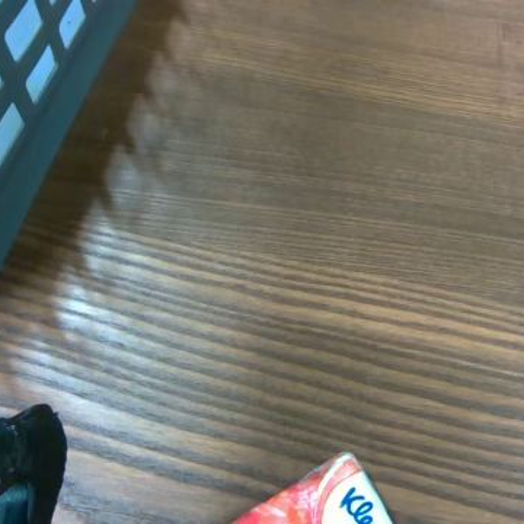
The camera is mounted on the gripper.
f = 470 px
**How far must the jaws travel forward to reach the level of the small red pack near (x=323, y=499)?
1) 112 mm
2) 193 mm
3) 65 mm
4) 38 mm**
4)

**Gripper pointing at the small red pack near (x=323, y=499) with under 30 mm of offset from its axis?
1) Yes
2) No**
2)

